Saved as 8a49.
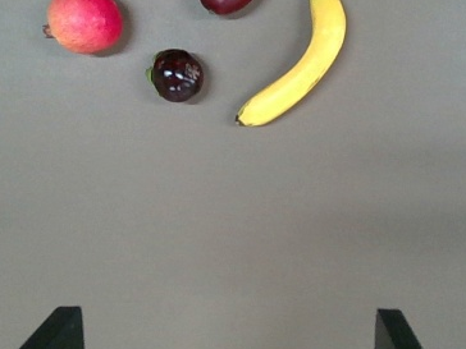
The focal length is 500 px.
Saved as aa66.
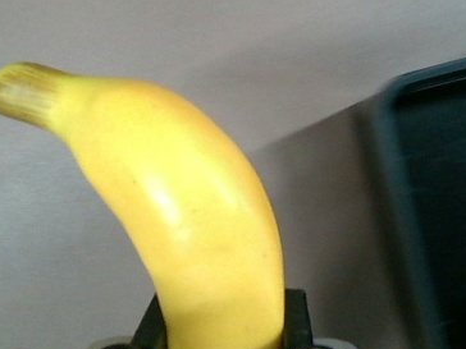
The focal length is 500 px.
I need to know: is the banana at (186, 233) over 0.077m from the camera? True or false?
true
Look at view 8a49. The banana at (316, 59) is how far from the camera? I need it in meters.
around 0.549m
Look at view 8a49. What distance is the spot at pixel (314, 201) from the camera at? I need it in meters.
around 0.618m
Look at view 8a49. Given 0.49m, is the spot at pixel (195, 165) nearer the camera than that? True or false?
false
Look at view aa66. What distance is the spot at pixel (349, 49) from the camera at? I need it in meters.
around 0.269m
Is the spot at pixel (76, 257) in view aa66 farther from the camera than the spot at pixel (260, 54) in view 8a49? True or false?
false
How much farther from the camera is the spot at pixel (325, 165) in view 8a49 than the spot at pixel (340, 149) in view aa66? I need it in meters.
0.331m
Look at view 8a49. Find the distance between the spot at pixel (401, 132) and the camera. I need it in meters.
around 0.593m
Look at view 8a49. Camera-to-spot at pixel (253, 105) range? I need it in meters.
around 0.572m
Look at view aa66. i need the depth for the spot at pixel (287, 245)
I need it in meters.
around 0.287m
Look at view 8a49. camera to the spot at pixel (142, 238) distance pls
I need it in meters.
around 0.647m
